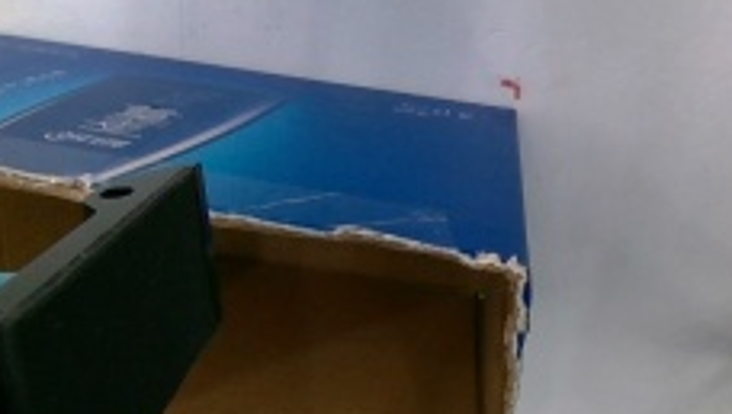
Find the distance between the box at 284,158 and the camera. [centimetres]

Somewhere near 21.3 cm.

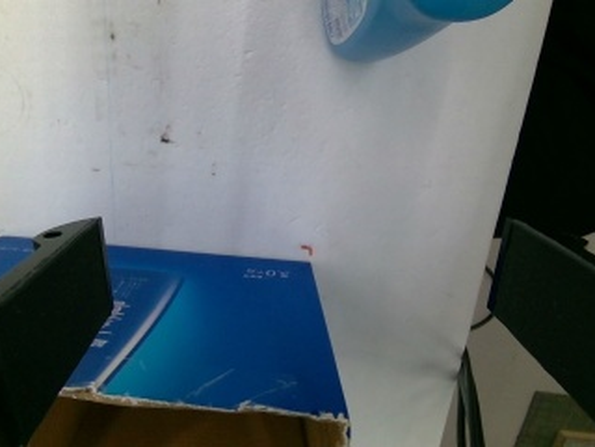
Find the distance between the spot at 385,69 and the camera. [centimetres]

Somewhere near 28.5 cm.

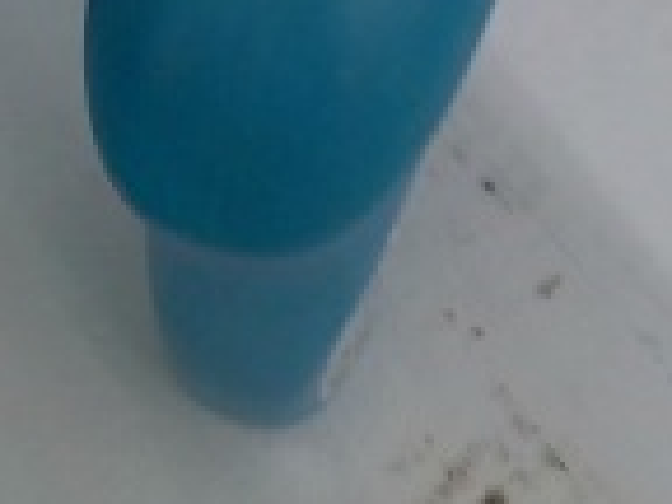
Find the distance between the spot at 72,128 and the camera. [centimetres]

Somewhere near 28.6 cm.

